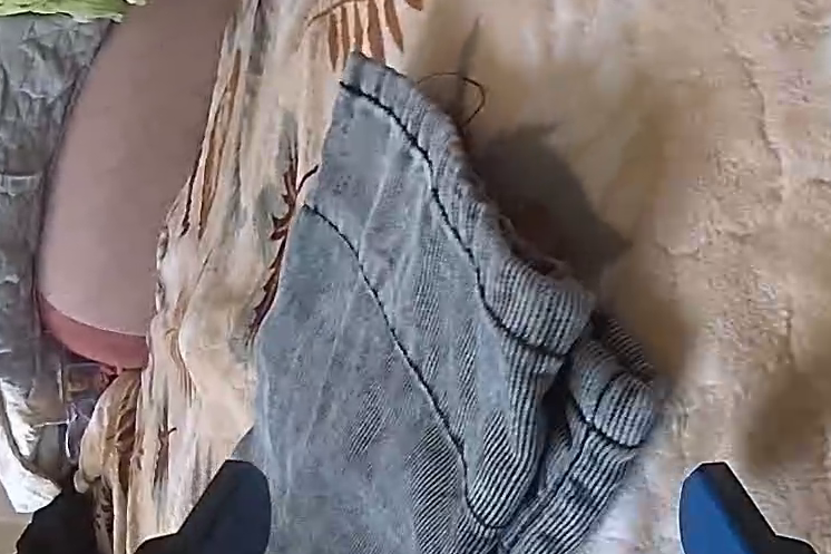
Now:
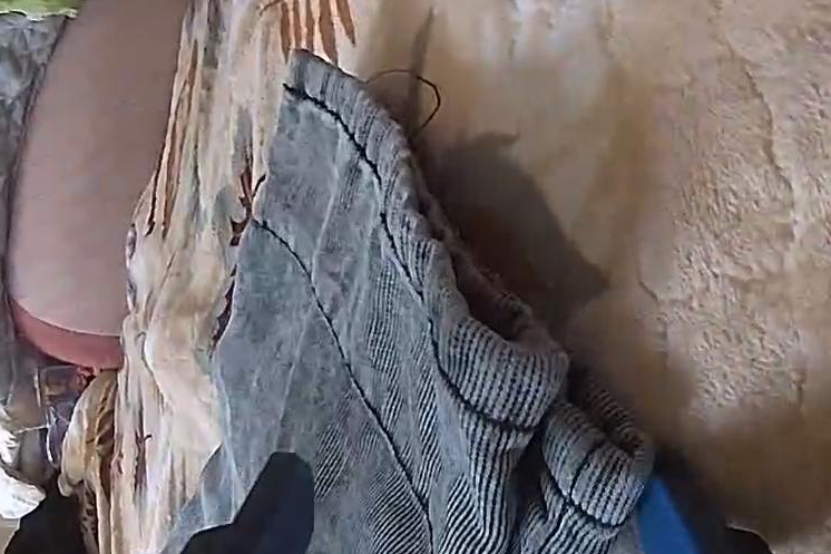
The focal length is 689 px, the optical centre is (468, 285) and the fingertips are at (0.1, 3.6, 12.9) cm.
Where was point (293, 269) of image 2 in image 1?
[340, 250]
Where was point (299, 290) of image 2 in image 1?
[345, 270]
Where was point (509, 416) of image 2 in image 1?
[544, 342]
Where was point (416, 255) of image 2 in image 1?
[466, 217]
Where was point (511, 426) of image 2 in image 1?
[545, 352]
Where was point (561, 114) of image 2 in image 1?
[592, 107]
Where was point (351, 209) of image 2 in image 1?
[400, 192]
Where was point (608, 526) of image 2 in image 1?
[625, 447]
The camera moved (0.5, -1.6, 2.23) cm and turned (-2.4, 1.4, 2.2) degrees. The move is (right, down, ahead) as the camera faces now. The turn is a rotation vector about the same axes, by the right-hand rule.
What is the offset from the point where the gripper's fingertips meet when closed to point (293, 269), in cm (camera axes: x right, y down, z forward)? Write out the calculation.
Same point in image 1: (340, 250)
Lens distortion: small
Without the rotation = (340, 250) rotated by (2.4, -1.4, -2.2) degrees = (320, 226)
Shift in y = 226 - 269 = -43 px
Pixels from centre = 226 - 285 = -59 px
Depth = (focal length · move down - pixels from centre · move ahead) / shift = (689 · (-1.6) - (-59) · 2.23) / (-43) = (-1102.4 - (-131.57)) / (-43) = -970.83 / (-43) = 22.6 cm
Right of the camera ≈ -5.9 cm
Down from the camera ≈ -0.5 cm
Offset = (right, down, depth) - fingertips = (-5.9, -0.5, 22.6) - (0.1, 3.6, 12.9) = (-6.0, -4.1, 9.7) cm
Would the fingertips close on that exact spot? no
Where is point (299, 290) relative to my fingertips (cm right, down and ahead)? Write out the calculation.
Same point in image 1: (345, 270)
Lens distortion: small
Without the rotation = (345, 270) rotated by (2.4, -1.4, -2.2) degrees = (326, 246)
Shift in y = 246 - 290 = -44 px
Pixels from centre = 246 - 285 = -39 px
Depth = (focal length · move down - pixels from centre · move ahead) / shift = (689 · (-1.6) - (-39) · 2.23) / (-44) = (-1102.4 - (-86.97)) / (-44) = -1015.43 / (-44) = 23.1 cm
Right of the camera ≈ -5.8 cm
Down from the camera ≈ 0.2 cm
Offset = (right, down, depth) - fingertips = (-5.8, 0.2, 23.1) - (0.1, 3.6, 12.9) = (-5.9, -3.4, 10.2) cm
Would the fingertips close on that exact spot? no
